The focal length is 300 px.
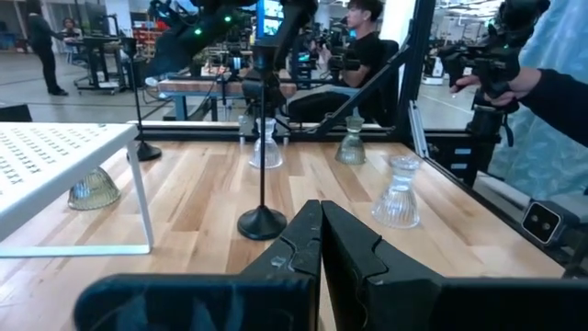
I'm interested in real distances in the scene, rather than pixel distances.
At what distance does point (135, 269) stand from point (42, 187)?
0.182 metres

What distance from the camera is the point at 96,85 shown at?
166.19 inches

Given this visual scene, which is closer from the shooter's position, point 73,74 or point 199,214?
point 199,214

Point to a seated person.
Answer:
(362, 51)

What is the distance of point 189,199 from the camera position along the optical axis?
0.484 metres

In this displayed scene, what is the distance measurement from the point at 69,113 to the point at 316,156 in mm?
3803

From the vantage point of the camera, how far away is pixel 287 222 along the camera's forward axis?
0.427m

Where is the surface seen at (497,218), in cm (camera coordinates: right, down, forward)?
(31.2, 7.6, 45.6)

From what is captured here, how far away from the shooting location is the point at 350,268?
0.070 meters

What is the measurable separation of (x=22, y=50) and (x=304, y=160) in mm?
5455

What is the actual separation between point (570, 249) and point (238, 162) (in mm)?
543

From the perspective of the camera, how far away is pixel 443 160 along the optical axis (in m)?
0.818

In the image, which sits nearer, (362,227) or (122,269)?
(362,227)

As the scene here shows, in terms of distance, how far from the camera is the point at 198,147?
706mm

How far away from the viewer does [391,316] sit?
0.048 metres

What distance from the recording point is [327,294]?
0.310m

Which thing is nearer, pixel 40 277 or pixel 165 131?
pixel 40 277

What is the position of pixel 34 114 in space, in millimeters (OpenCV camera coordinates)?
(-2931, -617, 3302)
